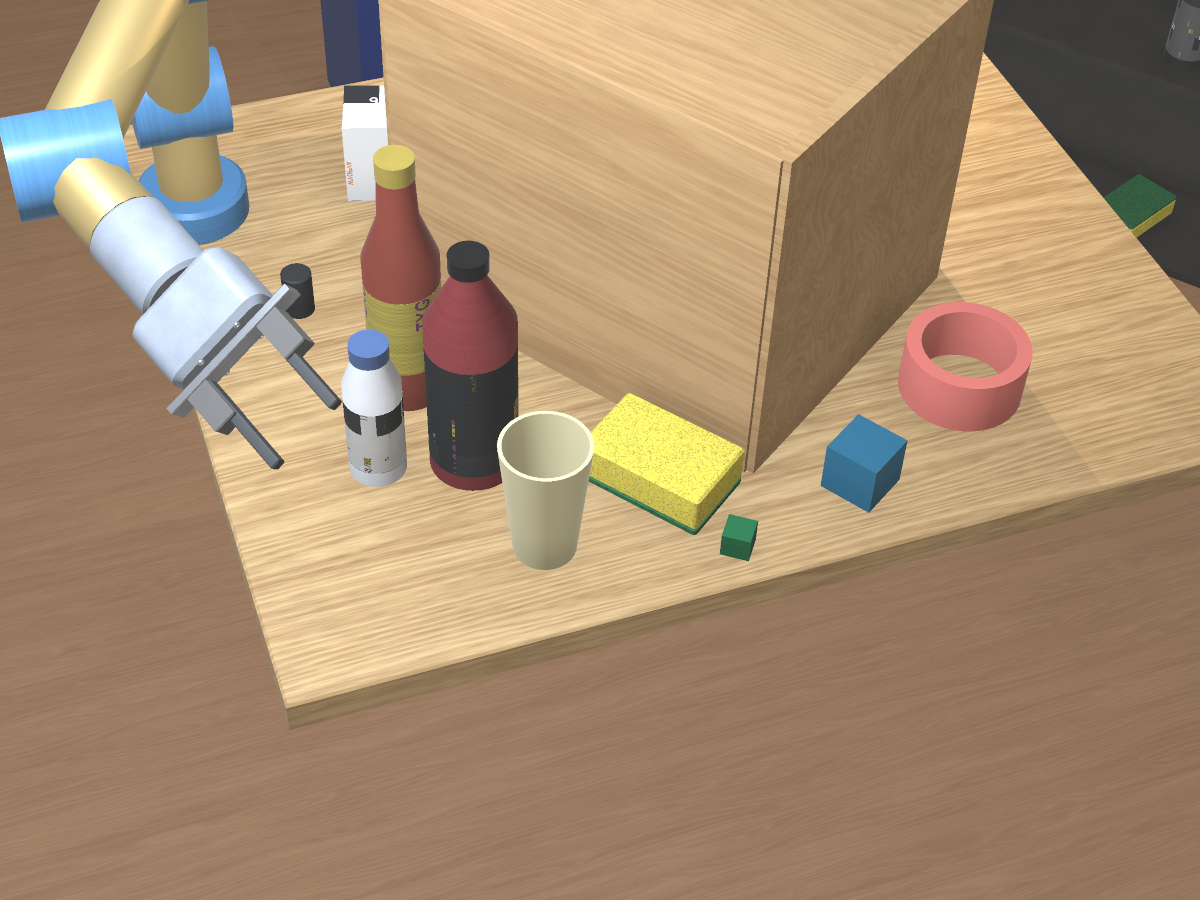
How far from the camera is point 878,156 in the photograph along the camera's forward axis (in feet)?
4.669

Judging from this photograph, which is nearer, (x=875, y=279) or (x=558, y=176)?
(x=558, y=176)

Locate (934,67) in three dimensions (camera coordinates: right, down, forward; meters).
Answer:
(0.246, -0.282, 1.435)

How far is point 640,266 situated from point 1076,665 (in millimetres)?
1214

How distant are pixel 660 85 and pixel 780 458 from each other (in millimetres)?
330

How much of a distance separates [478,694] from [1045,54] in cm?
141.8

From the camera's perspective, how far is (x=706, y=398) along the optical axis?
1490mm

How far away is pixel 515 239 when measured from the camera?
1.517 m

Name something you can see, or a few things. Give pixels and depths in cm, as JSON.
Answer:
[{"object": "sponge", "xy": [664, 463], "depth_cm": 146.9}, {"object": "cube", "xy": [863, 463], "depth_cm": 146.6}]

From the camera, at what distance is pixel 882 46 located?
4.552 ft

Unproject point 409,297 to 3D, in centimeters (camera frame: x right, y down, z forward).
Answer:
(-14.3, -11.5, 146.4)

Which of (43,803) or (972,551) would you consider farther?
(972,551)

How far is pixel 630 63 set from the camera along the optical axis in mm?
1365

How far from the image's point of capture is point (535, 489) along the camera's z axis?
1.366 m

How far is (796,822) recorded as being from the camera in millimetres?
2272

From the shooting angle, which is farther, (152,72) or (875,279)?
(875,279)

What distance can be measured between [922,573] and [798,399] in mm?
1065

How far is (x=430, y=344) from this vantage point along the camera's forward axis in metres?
1.402
